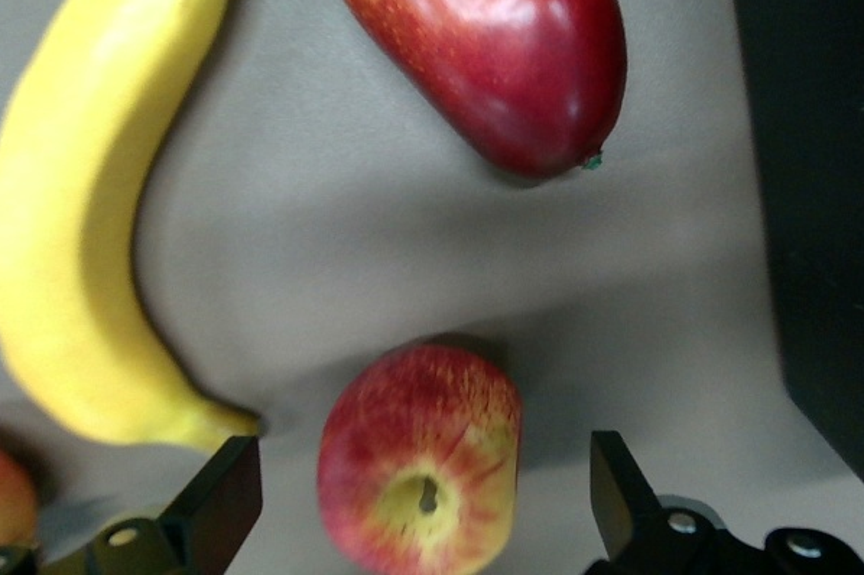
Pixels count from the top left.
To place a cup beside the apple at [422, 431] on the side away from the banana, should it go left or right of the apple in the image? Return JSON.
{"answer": "right"}
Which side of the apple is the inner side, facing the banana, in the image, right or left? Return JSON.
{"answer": "left"}
